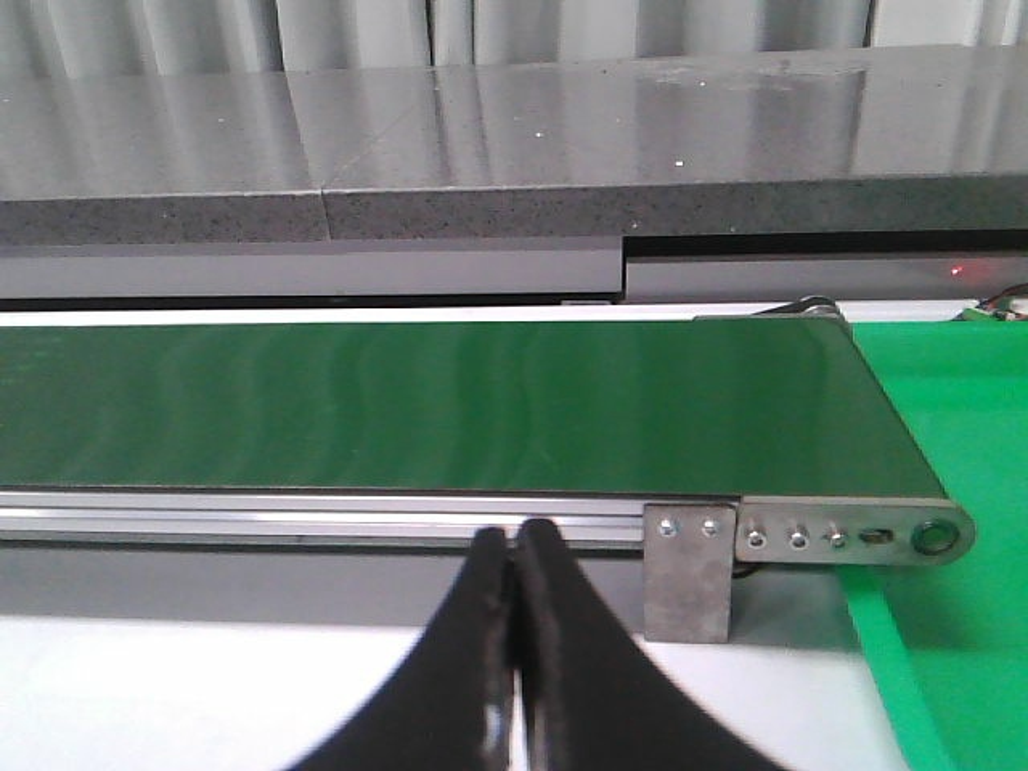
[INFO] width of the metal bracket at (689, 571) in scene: 3.3cm
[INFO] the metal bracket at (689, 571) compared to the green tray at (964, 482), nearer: The metal bracket
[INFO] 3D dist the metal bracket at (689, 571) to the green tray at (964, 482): 18.6cm
